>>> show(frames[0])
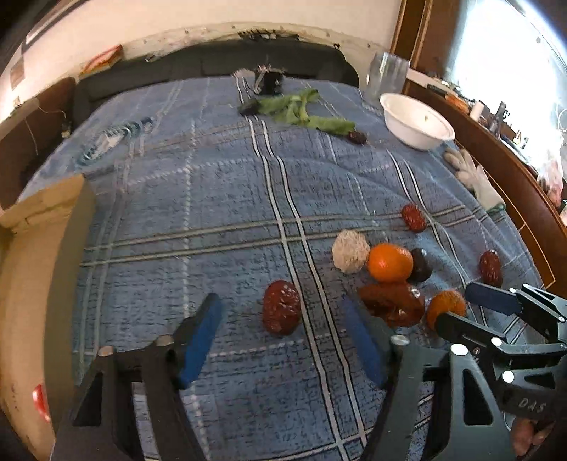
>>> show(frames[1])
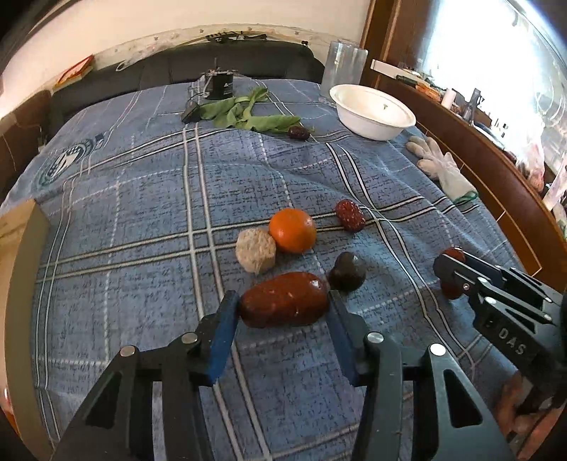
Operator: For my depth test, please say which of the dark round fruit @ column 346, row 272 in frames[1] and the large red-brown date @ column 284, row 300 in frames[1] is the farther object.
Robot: The dark round fruit.
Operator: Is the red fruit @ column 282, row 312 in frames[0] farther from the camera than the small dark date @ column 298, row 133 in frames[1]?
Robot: No.
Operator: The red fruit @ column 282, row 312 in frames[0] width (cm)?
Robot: 2.1 cm.
